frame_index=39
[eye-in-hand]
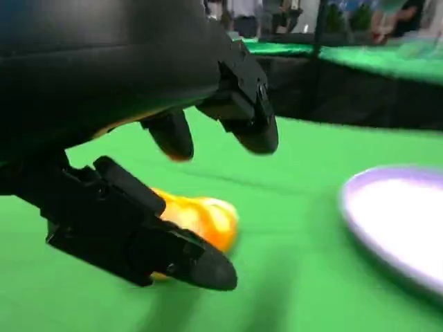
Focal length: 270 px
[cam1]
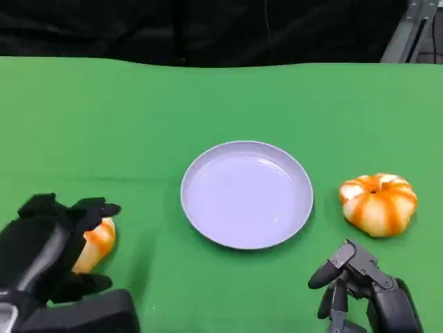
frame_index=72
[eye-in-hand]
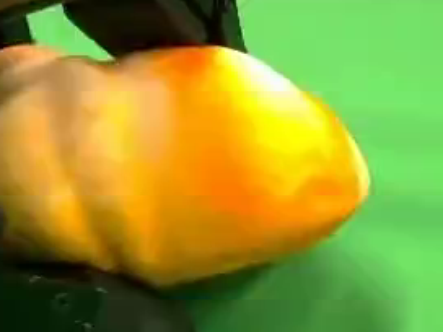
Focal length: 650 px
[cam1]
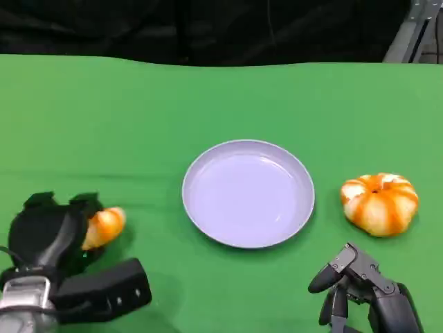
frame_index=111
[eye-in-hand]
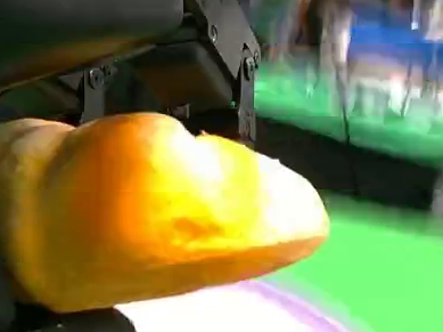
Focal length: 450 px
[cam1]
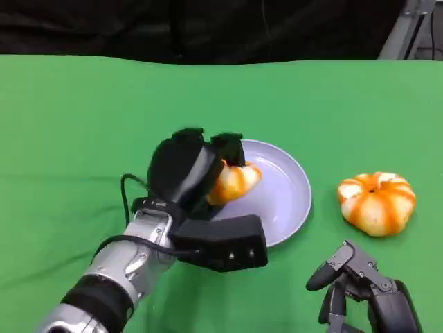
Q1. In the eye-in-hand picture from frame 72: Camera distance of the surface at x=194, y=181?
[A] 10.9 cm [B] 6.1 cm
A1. [A] 10.9 cm

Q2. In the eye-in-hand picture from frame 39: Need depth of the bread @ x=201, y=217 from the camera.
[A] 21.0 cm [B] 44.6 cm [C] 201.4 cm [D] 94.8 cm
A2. [A] 21.0 cm

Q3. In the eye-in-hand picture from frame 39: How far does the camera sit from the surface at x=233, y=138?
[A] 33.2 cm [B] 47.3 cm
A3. [B] 47.3 cm

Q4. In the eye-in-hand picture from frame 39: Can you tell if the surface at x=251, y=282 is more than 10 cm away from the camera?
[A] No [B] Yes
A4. [B] Yes

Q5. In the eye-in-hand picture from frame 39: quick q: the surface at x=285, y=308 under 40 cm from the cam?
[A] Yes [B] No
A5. [A] Yes

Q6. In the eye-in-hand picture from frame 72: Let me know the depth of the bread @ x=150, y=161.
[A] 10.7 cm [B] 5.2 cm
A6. [A] 10.7 cm

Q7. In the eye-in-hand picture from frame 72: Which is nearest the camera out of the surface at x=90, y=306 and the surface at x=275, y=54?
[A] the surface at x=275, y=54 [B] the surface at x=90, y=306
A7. [B] the surface at x=90, y=306

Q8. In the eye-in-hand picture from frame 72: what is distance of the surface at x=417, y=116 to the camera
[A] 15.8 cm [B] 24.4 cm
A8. [B] 24.4 cm

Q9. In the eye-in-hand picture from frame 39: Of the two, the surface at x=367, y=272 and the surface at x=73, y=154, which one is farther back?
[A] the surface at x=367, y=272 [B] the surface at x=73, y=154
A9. [B] the surface at x=73, y=154

